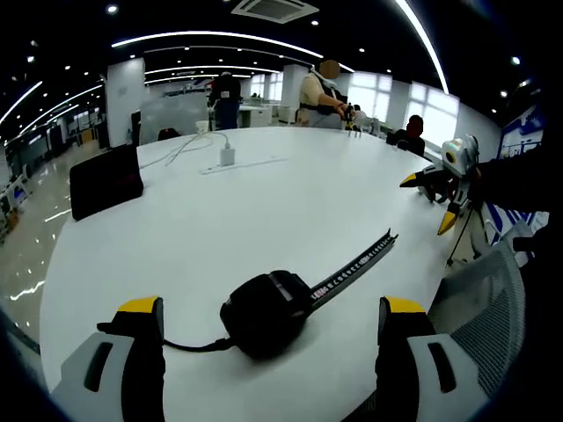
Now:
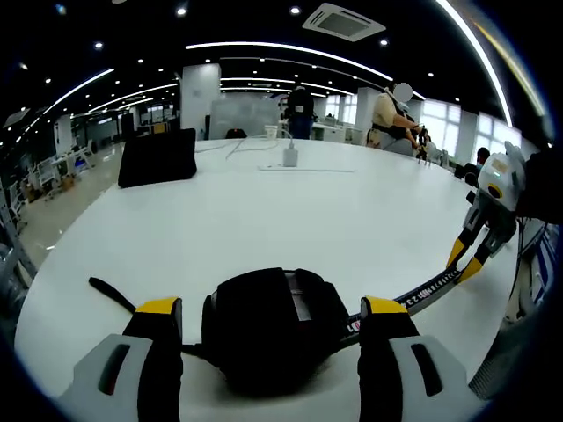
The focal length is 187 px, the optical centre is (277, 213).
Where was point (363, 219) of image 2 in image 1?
[303, 207]
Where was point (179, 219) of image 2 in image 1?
[147, 242]
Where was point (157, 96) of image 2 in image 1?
[82, 101]
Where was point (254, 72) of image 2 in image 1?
[178, 61]
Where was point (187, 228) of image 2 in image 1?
[159, 249]
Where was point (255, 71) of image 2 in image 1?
[179, 60]
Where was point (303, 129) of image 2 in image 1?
[230, 115]
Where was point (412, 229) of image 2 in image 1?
[346, 207]
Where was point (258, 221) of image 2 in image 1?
[216, 227]
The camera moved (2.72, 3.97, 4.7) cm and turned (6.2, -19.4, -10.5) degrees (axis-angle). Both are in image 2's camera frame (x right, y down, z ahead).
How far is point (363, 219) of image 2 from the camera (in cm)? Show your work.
In image 1: (303, 207)
Lens distortion: too large to triangulate
Estimated depth ≈ 31.4 cm
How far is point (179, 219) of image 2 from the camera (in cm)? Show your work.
In image 1: (147, 242)
Lens distortion: too large to triangulate
Estimated depth ≈ 27.9 cm
